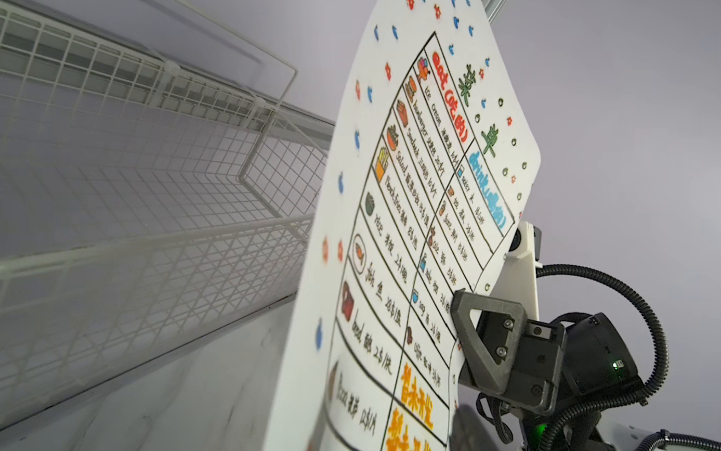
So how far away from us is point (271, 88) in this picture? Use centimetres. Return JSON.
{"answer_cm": 37.8}
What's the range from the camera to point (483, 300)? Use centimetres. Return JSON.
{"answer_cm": 24.2}
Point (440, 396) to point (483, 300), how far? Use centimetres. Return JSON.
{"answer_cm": 6.7}
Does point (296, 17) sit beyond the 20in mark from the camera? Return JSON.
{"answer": false}
